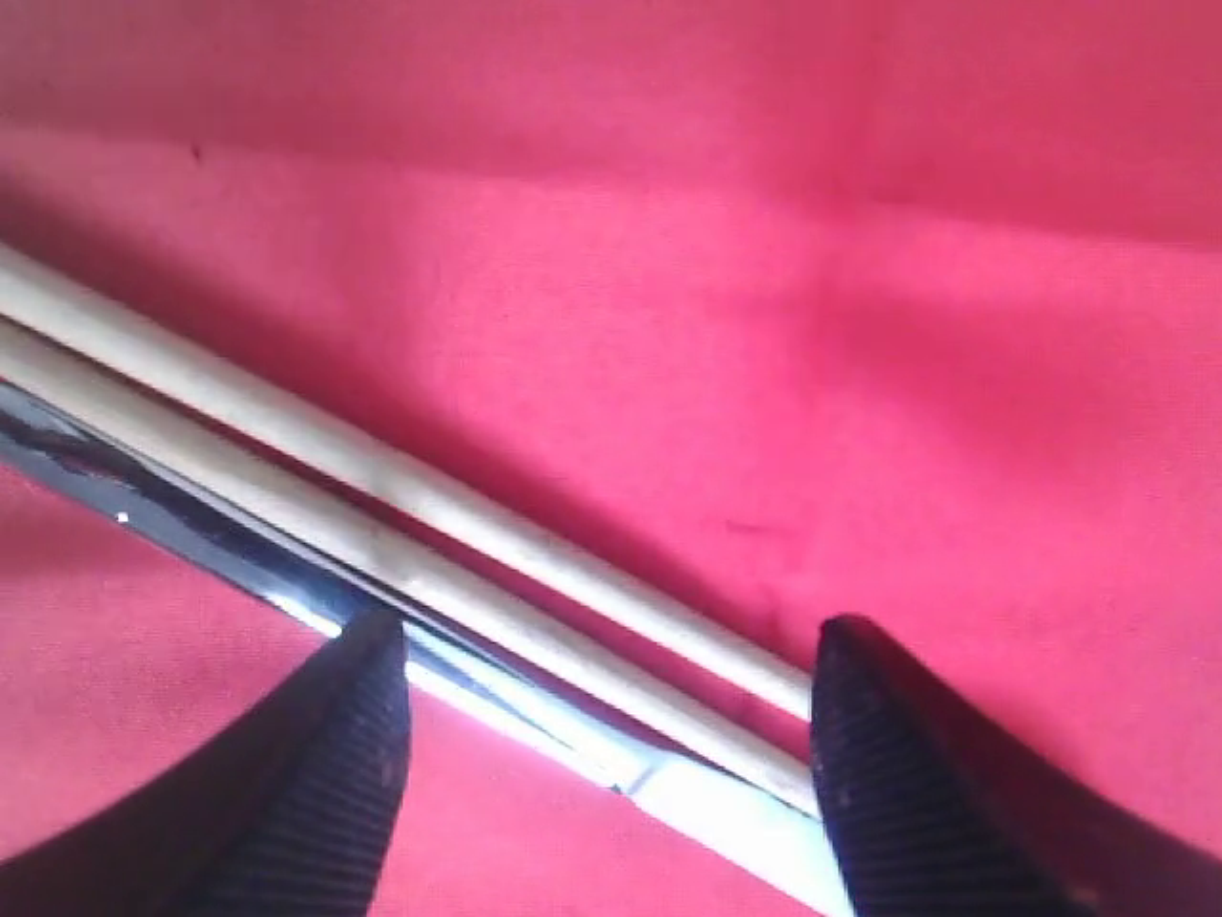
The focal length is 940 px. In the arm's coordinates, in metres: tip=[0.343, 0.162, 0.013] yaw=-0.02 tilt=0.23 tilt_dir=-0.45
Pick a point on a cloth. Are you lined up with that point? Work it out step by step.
Cloth: pixel (812, 304)
Where the gripper would land: (587, 591)
Error right in the image ≈ 0.032 m
Error up in the image ≈ 0.041 m
Image right, in the arm's axes = (cos(yaw), sin(yaw)) = (cos(-0.02), sin(-0.02)) = (1.000, -0.020)
Image up, in the arm's axes = (-sin(yaw), cos(yaw)) = (0.020, 1.000)
Move = error right × image right + error up × image up = 0.032 × (1.000, -0.020) + 0.041 × (0.020, 1.000) = (0.033, 0.040) m
Goal = tip + move = (0.343, 0.162) + (0.033, 0.040) = (0.376, 0.202) m
Length of the move = √(0.033² + 0.040²) = 0.052 m
Lined up (within 0.02 m)? 0.052 ≥ 0.02, so no
